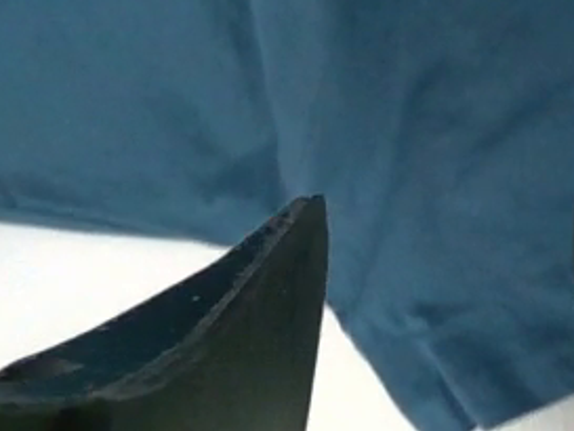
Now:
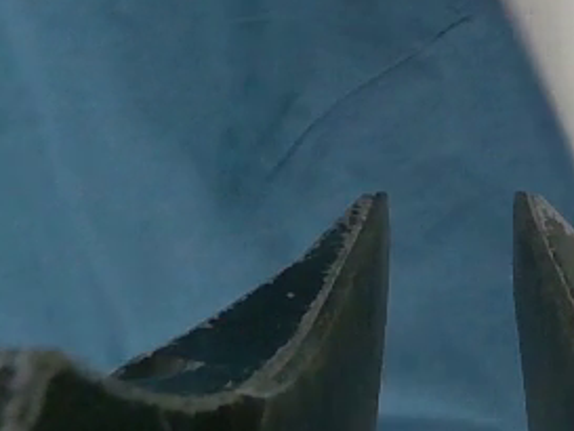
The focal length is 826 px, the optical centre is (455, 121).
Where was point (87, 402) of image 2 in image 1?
on the gripper
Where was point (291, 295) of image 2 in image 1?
on the gripper
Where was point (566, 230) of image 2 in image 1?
on the gripper
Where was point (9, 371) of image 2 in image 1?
on the gripper
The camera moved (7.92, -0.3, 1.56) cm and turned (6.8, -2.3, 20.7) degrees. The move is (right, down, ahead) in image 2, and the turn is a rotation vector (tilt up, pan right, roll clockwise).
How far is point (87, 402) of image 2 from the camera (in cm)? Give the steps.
Same point in image 1: it moves with the camera, so can't triangulate
Depth by eye: about 3.6 cm
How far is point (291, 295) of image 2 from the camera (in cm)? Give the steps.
Same point in image 1: it moves with the camera, so can't triangulate
Depth by eye: about 9.7 cm
